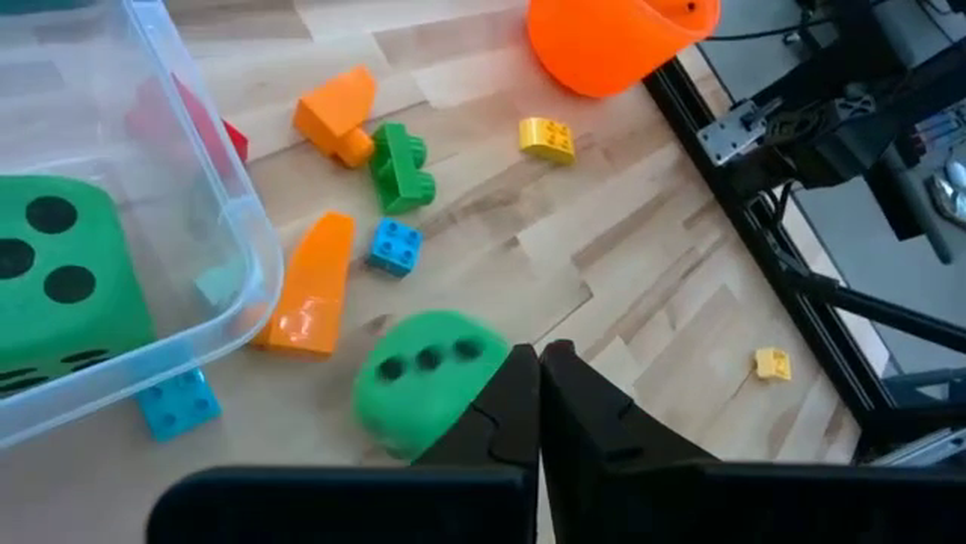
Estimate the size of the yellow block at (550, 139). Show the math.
Actual span ~ 5.4 cm
Edges: (519, 132), (572, 145)
Apparent span = sqrt((572 - 519)**2 + (145 - 132)**2) = 55 px
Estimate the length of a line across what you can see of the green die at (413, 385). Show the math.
Actual span ~ 8.2 cm
Edges: (374, 434), (468, 319)
Apparent span = sqrt((468 - 374)**2 + (434 - 319)**2) = 149 px
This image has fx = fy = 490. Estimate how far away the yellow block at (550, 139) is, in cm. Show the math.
Depth = focal length * actual span / apparent span = 490 * 5.4 / 55 = 48.1 cm
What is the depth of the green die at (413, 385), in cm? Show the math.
Depth = focal length * actual span / apparent span = 490 * 8.2 / 149 = 27.0 cm
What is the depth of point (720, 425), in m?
0.497
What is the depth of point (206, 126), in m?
0.189
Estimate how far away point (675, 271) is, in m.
0.539
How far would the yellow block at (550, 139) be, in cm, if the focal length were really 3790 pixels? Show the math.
Depth = focal length * actual span / apparent span = 3790 * 5.4 / 55 = 372.1 cm
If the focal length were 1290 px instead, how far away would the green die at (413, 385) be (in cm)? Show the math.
Depth = focal length * actual span / apparent span = 1290 * 8.2 / 149 = 71.0 cm
